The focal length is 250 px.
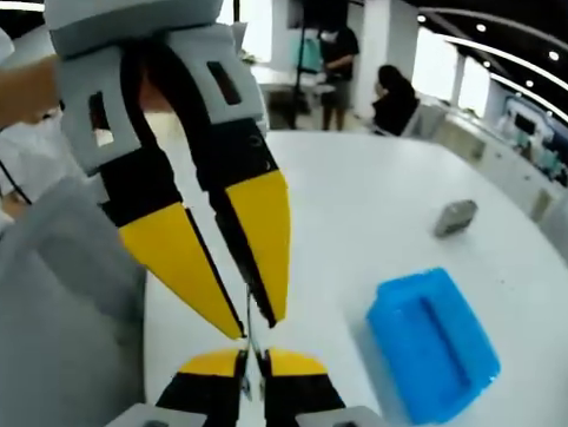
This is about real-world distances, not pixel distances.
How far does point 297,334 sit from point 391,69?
1.898 m

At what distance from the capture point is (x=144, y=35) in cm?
7.3

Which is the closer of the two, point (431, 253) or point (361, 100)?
point (431, 253)

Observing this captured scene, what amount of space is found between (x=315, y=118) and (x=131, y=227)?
258.1 centimetres

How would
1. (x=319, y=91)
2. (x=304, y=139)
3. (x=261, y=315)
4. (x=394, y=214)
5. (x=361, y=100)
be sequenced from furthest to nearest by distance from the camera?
(x=361, y=100) > (x=319, y=91) > (x=304, y=139) > (x=394, y=214) > (x=261, y=315)

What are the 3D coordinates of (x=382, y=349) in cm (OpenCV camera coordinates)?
(11.6, 15.0, 23.7)

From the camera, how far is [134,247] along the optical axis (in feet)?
0.218

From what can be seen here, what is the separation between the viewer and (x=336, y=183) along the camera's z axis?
1.744ft

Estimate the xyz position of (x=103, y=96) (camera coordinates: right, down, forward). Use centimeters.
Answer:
(-6.2, -4.3, 6.4)

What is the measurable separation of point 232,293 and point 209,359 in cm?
20.7

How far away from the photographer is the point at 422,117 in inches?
62.42

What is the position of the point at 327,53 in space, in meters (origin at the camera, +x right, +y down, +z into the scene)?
(0.459, -1.524, 2.020)

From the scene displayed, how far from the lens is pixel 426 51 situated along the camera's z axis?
3684 mm

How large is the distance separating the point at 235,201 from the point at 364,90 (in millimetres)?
4499

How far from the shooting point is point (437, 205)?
0.524m

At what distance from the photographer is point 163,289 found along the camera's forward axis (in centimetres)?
26.8

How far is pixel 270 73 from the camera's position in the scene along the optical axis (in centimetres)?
258.5

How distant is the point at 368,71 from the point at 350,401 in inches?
175.86

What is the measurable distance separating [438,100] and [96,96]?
19.729ft

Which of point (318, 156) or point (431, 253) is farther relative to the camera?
point (318, 156)

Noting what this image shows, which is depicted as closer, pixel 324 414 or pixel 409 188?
pixel 324 414

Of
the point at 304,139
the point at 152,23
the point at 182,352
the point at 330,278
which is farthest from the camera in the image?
the point at 304,139

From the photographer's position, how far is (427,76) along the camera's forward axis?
13.265ft
